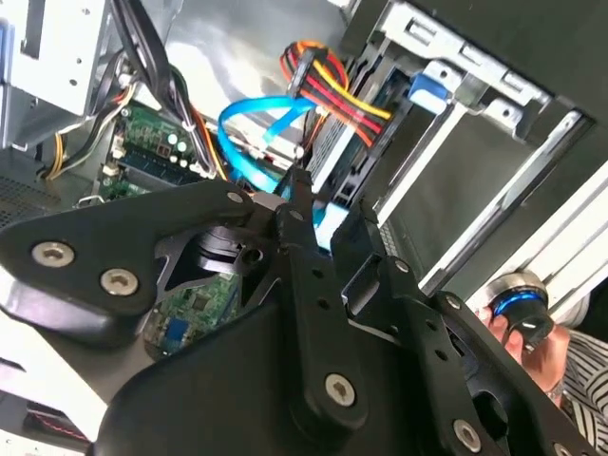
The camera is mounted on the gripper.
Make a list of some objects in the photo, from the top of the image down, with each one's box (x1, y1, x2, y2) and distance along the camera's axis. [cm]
1. black cable bundle: [111, 0, 214, 172], 19.0 cm
2. open metal computer case: [0, 0, 608, 437], 19.0 cm
3. black cable bundle: [90, 49, 124, 115], 24.4 cm
4. green circuit board: [124, 104, 194, 159], 32.1 cm
5. black cable bundle: [62, 104, 116, 168], 30.7 cm
6. green circuit board: [99, 178, 148, 201], 34.9 cm
7. green circuit board: [143, 275, 238, 356], 43.9 cm
8. blue flat cable: [494, 292, 541, 316], 40.6 cm

